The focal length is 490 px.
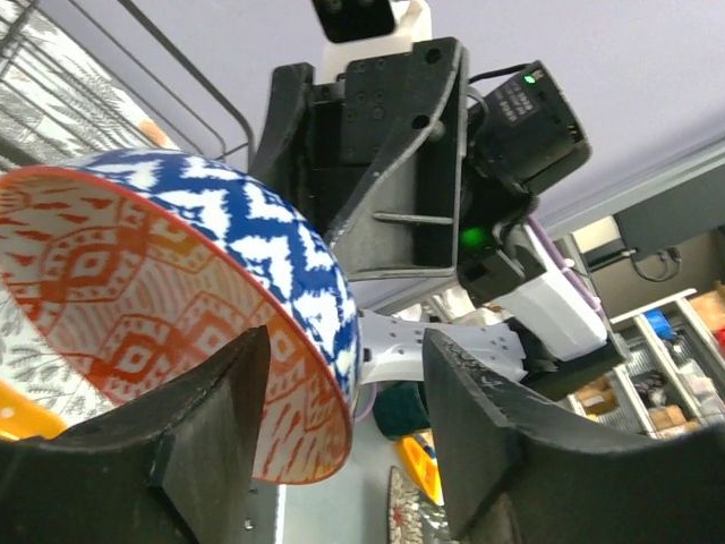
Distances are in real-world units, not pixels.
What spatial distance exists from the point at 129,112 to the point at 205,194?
21.66 inches

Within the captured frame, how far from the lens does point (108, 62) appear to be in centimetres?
49.9

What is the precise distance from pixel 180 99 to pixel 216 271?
474 millimetres

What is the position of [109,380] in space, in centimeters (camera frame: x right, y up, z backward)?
(-9.2, -3.9, -17.2)

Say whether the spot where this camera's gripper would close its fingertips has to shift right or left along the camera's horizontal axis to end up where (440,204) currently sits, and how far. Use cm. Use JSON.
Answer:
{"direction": "right", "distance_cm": 4.0}

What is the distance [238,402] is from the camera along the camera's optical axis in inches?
3.39

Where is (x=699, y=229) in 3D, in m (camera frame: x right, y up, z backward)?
(0.587, 0.074, -0.856)

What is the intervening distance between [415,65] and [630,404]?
3.86 meters

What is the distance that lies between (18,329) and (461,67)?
34.1cm

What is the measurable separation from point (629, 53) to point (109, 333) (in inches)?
26.84

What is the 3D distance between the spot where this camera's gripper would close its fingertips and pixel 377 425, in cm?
65.5

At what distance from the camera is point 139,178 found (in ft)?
0.34

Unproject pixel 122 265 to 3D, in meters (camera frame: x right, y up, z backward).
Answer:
(-0.080, 0.002, -0.161)

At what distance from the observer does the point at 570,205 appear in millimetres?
764

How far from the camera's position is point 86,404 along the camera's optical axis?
0.36 meters

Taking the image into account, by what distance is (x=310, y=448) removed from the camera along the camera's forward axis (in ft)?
0.47

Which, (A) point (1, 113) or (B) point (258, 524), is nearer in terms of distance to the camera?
(B) point (258, 524)

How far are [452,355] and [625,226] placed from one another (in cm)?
85.5

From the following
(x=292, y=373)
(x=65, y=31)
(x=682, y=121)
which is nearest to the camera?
(x=292, y=373)

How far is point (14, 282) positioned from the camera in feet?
0.47

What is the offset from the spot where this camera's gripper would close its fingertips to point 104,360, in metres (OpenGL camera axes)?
(-0.086, -0.011, -0.021)

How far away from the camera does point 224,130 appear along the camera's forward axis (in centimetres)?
60.8

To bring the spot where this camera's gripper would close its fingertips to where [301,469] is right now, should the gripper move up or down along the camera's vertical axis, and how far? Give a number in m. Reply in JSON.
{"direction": "down", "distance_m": 0.039}

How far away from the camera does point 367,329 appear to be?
0.47 m

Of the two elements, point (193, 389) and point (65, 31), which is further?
point (65, 31)

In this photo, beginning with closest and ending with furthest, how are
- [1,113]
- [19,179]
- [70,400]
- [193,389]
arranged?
[193,389]
[19,179]
[70,400]
[1,113]

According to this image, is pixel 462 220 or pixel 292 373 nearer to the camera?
pixel 292 373
